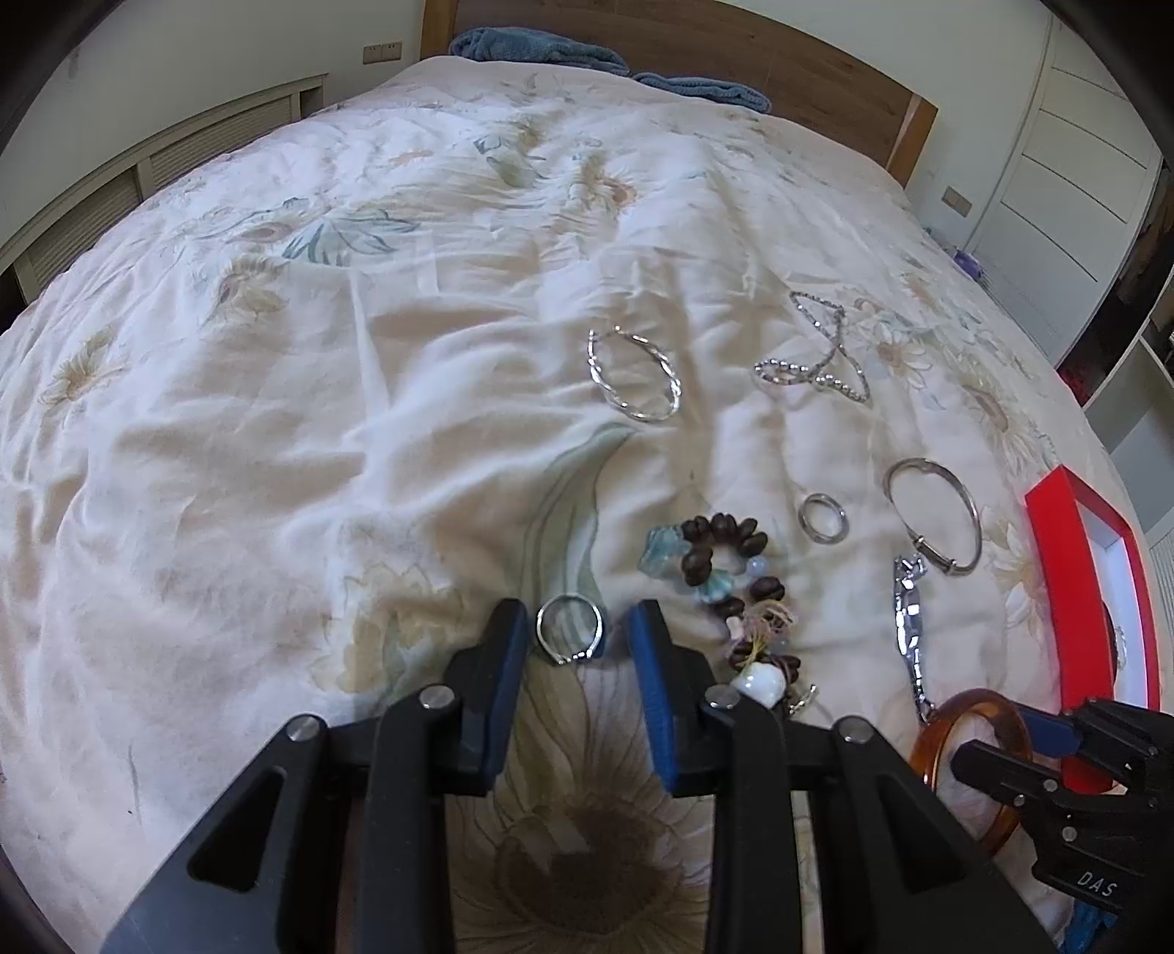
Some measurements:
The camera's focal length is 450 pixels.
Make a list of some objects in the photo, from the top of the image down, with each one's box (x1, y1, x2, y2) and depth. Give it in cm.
silver bead necklace: [754, 291, 871, 404], 19.3 cm
silver ring: [883, 457, 982, 576], 15.8 cm
brown bead bracelet: [679, 512, 786, 619], 13.6 cm

